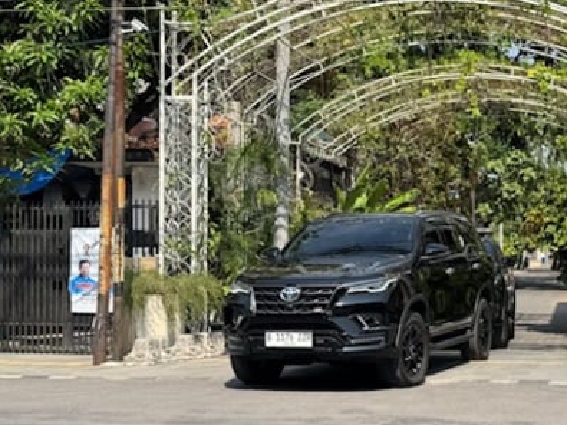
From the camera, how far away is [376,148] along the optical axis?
3023 cm

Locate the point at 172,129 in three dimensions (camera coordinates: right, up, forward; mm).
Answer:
(-1597, 1193, 17577)

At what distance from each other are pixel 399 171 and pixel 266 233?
14341 millimetres

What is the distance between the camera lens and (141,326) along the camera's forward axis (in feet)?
54.4

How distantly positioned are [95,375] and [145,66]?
601cm

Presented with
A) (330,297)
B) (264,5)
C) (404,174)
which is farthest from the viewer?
(404,174)

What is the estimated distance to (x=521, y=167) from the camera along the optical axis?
3869 cm

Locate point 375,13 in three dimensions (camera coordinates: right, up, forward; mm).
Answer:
(1371, 2968, 18091)

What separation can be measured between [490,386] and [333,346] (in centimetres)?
186

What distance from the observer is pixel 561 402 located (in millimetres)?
11730

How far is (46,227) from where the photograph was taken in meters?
17.9

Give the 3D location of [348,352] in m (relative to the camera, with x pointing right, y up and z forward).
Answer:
(0.65, -1.42, 12.31)

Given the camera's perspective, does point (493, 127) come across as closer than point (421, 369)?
No

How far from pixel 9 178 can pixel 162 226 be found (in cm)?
355

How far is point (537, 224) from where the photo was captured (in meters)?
37.9

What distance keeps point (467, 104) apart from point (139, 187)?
6.72m

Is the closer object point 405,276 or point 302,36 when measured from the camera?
point 405,276

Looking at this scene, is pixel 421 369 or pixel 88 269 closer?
pixel 421 369

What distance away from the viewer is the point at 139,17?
64.6ft

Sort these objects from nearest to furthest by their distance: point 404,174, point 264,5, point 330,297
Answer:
point 330,297 → point 264,5 → point 404,174

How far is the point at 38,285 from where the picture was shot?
17.9 m

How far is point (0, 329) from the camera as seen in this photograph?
17992 millimetres

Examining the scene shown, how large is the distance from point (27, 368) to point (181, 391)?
366 centimetres
